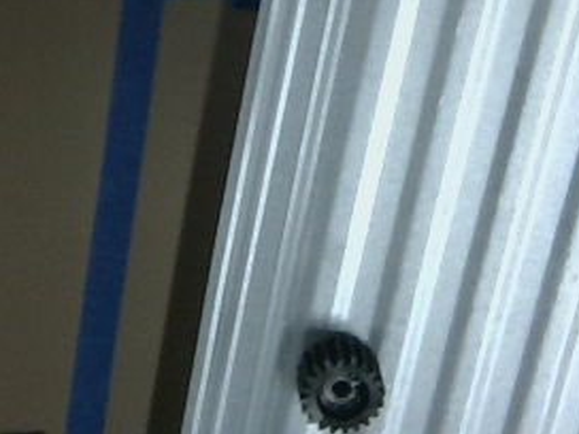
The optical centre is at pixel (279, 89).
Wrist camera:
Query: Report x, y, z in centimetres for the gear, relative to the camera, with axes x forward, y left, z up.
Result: (24.0, -1.5, -6.9)
